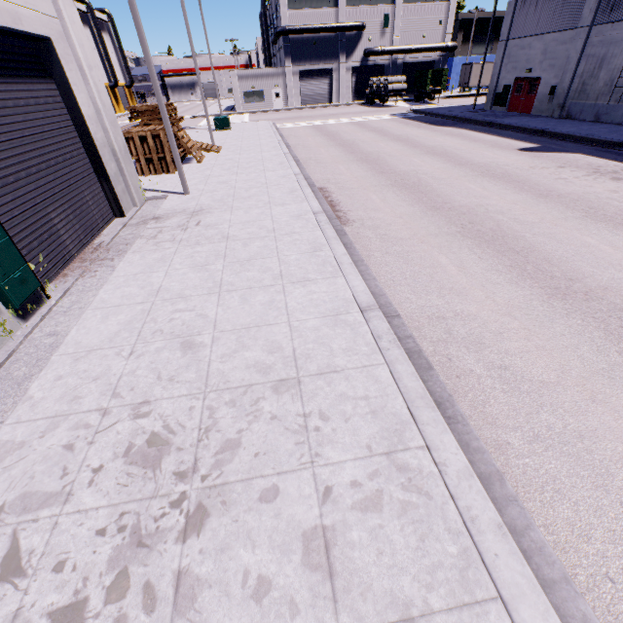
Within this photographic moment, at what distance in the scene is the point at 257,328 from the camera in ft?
16.9

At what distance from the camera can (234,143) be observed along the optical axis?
70.7ft

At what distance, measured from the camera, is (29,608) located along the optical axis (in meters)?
2.49

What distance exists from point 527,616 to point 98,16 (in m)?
91.1

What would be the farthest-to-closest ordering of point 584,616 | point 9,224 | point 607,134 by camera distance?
point 607,134, point 9,224, point 584,616

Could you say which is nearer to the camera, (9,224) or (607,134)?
(9,224)

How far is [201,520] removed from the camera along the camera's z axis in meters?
2.92

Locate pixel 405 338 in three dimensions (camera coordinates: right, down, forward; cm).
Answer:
(152, 43, 505)

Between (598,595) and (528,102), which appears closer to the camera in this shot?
(598,595)

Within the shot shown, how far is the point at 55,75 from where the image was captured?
320 inches

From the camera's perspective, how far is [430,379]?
4348 millimetres

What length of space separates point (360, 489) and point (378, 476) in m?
0.22

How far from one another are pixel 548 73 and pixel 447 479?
104ft

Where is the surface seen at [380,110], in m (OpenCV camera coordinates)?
(8.31, -24.34, 37.72)

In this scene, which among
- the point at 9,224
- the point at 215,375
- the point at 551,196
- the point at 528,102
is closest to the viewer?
the point at 215,375

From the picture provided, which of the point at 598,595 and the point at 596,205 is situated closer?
the point at 598,595

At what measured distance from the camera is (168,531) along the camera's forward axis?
2861 millimetres

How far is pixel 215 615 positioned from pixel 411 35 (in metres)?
62.4

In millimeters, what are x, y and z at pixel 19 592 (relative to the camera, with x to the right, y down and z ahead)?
(-2409, 2321, 2574)

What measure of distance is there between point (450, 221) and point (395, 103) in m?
42.2

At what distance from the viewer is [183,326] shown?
5320 mm

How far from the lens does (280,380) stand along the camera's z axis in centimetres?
424

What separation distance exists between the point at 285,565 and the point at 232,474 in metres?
0.98
